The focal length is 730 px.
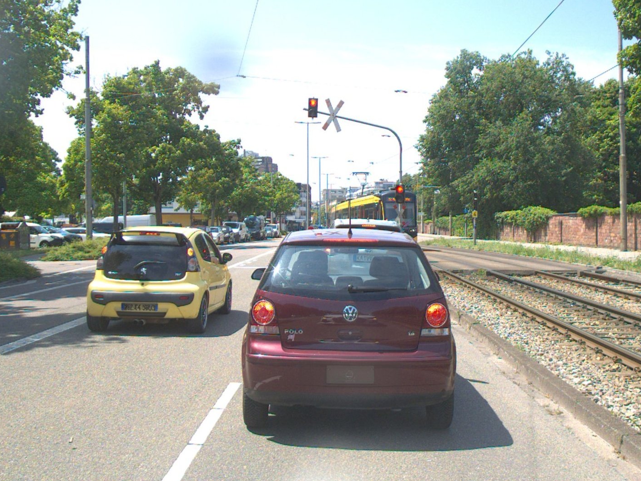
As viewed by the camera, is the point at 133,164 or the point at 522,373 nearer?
the point at 522,373

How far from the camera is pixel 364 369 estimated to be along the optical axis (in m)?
5.08

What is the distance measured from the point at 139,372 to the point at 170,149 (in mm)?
41067

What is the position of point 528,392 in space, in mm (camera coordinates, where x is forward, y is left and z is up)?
(6942, -1978, -1377)

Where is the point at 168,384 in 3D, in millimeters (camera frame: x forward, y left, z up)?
(7114, 1453, -1307)

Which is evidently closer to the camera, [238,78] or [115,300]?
[115,300]

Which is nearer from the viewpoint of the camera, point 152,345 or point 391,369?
point 391,369

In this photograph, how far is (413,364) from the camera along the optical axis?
5.11m

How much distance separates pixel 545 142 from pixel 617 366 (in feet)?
196

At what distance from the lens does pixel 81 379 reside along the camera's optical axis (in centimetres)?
735

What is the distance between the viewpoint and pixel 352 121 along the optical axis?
29822 millimetres

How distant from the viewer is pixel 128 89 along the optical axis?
4115cm

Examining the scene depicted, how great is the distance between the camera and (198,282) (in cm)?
1010

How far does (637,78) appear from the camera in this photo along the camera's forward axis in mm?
29028

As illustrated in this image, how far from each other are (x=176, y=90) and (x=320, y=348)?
160 ft

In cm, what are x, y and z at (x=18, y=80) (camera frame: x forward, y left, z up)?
(2126, 860, 436)

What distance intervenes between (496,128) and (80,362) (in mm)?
61759

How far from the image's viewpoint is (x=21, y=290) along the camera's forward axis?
18.8 meters

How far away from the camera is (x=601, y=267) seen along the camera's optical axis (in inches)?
964

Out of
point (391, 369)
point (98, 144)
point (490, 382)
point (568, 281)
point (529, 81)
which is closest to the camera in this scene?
point (391, 369)

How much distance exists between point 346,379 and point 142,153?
147 ft

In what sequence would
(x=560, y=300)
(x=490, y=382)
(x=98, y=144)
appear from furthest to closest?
(x=98, y=144) > (x=560, y=300) > (x=490, y=382)

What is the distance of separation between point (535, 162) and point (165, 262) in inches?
2367
